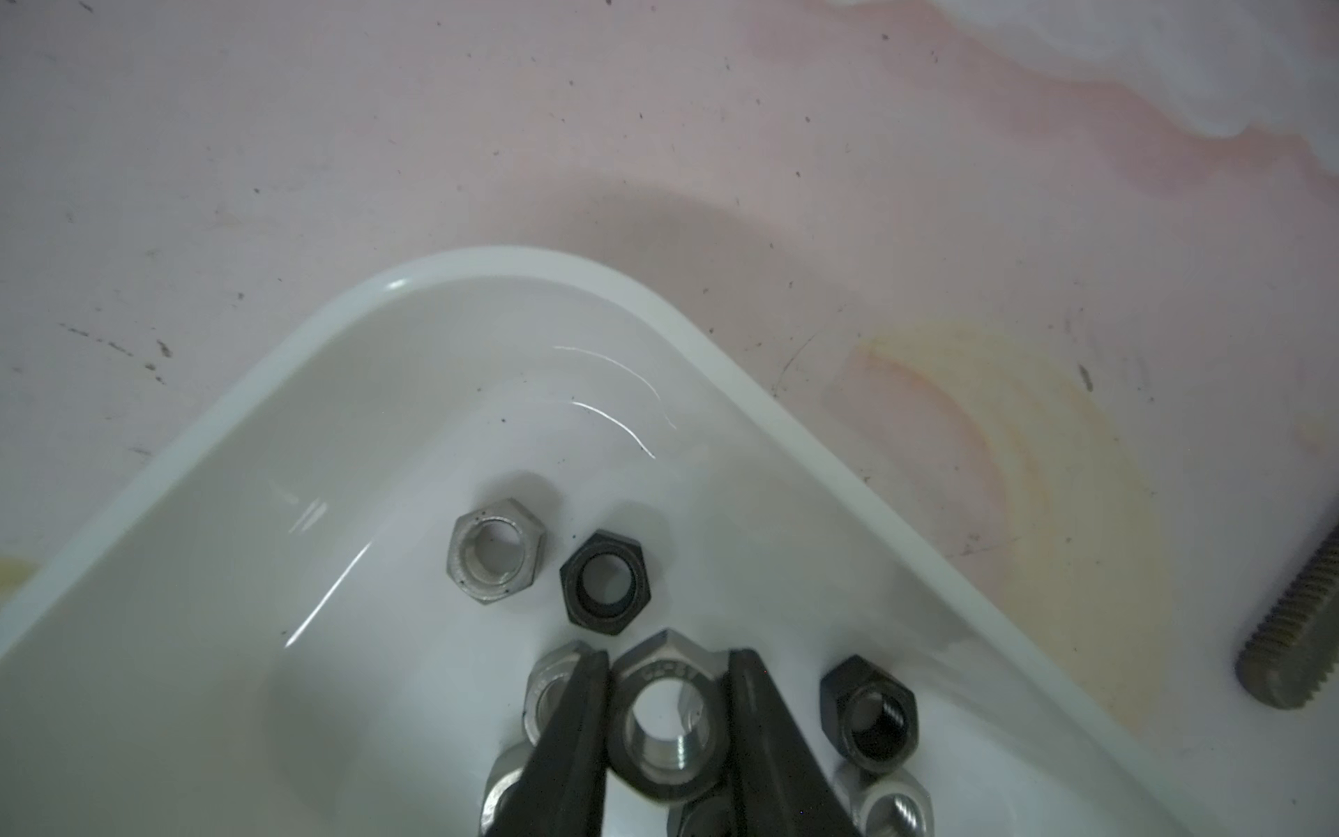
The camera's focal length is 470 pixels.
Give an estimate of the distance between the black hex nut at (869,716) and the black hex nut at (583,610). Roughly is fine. 9 cm
